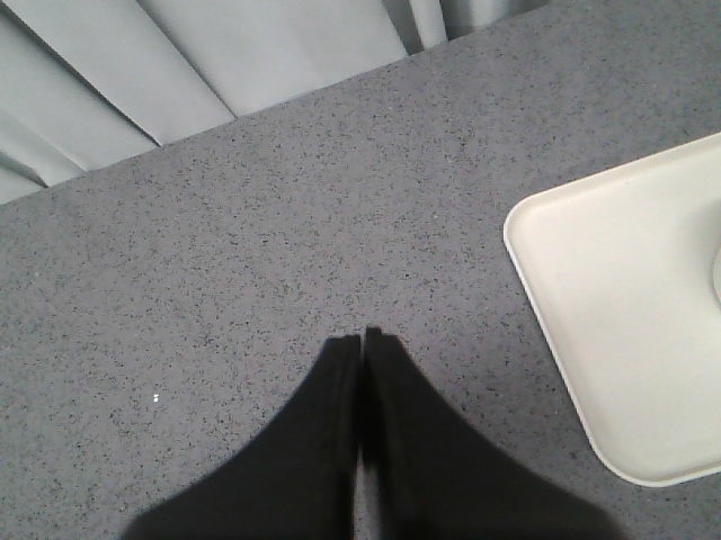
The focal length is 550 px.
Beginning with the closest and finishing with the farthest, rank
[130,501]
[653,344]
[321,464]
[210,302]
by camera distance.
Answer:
1. [321,464]
2. [653,344]
3. [130,501]
4. [210,302]

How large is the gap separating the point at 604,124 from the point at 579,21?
0.12 m

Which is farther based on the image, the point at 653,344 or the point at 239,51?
the point at 239,51

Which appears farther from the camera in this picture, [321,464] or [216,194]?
[216,194]

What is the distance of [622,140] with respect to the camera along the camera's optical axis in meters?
0.46

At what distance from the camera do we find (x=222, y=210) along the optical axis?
1.760 ft

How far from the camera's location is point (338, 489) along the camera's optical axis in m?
0.07

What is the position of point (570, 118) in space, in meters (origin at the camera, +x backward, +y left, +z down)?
(-0.481, -0.181, -0.110)

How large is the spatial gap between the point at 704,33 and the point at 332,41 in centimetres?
32.9

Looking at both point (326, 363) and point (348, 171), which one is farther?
point (348, 171)

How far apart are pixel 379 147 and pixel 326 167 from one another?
5.4 centimetres

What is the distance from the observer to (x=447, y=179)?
48.7 cm

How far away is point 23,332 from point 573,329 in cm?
49.3

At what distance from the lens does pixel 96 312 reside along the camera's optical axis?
519mm

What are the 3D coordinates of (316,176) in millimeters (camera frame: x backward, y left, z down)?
(-527, 43, -66)

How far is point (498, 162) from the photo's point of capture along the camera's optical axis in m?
0.48

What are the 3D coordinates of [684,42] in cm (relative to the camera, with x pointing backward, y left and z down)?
(-48.5, -28.2, -17.7)

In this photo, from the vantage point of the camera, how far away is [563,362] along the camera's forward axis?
1.279ft

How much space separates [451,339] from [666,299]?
0.15 metres

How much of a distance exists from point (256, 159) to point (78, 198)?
20.3cm

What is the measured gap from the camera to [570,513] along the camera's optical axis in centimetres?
6.0

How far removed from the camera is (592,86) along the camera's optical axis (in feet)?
1.61

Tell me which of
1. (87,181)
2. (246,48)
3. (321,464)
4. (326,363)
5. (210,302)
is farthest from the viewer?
(87,181)
